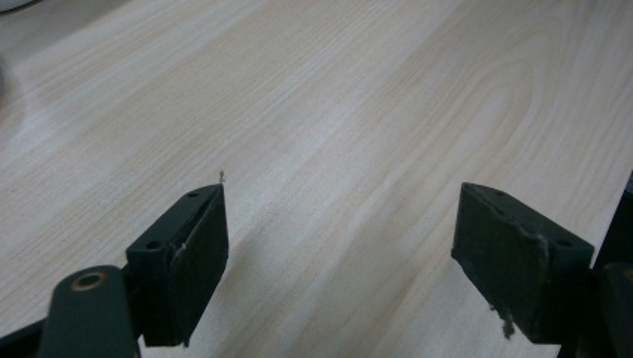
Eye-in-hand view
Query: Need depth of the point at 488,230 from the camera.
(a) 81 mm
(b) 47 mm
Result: (a) 81 mm
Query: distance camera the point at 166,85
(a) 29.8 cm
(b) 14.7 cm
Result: (b) 14.7 cm
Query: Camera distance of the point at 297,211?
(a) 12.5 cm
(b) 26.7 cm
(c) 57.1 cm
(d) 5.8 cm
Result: (a) 12.5 cm
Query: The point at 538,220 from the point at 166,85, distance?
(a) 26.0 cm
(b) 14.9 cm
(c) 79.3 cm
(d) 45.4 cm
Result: (b) 14.9 cm
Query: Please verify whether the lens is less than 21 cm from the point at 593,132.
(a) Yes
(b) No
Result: (a) Yes
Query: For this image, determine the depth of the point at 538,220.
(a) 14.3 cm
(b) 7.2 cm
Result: (b) 7.2 cm
